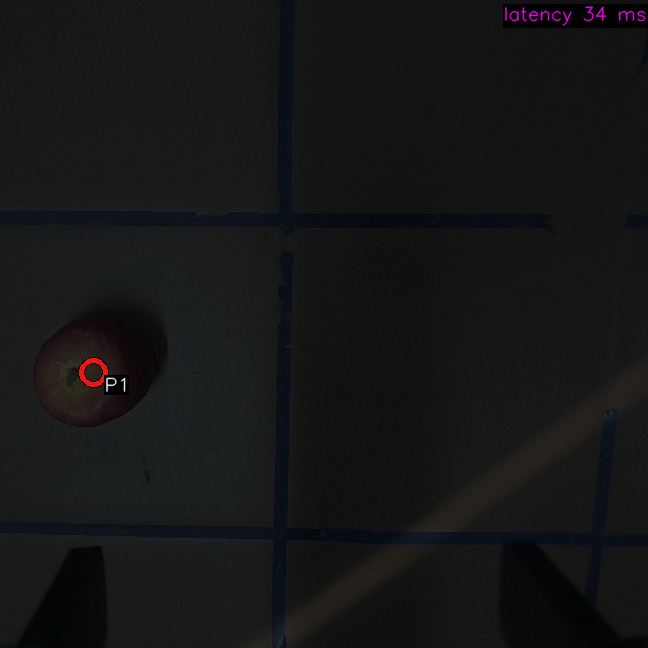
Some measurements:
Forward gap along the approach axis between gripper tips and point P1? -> 26.2 centimetres
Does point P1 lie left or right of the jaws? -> Left
